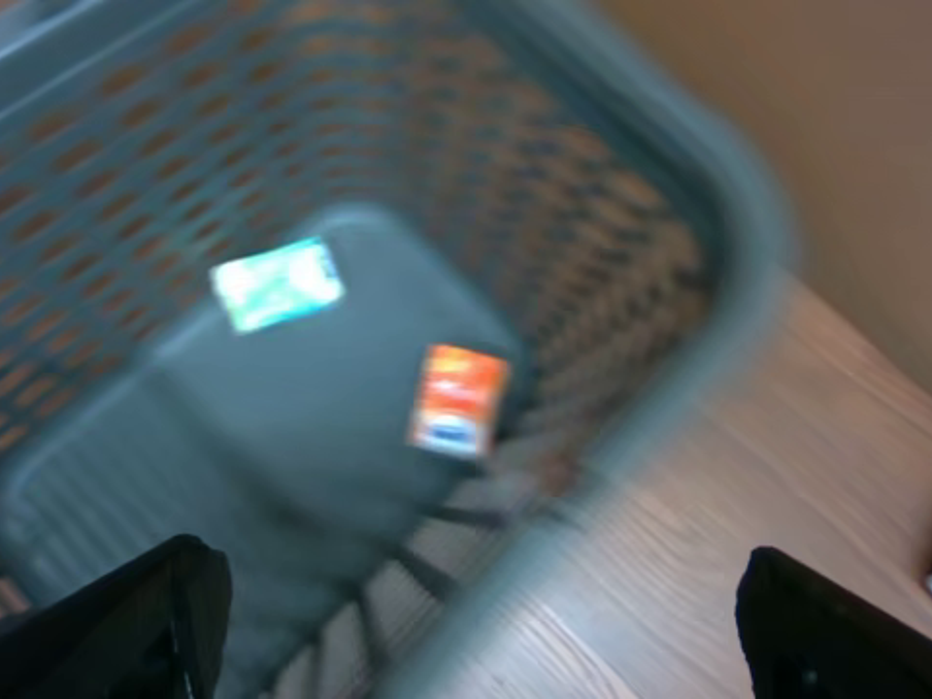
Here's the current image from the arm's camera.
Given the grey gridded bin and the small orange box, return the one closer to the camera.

The grey gridded bin.

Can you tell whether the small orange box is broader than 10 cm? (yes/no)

No.

